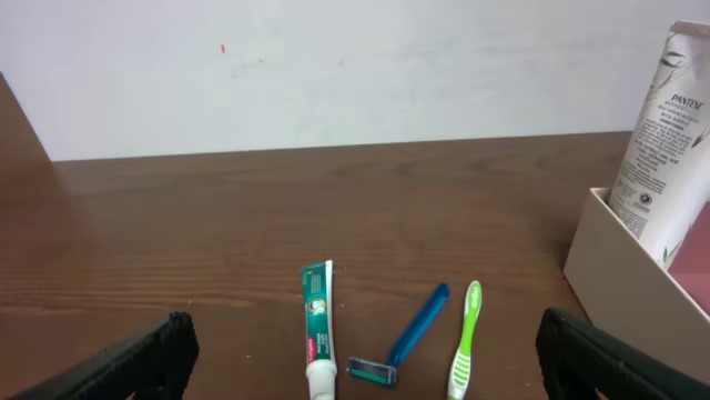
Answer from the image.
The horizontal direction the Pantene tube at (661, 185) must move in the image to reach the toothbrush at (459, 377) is left.
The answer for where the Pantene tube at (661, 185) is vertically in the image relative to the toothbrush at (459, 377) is up.
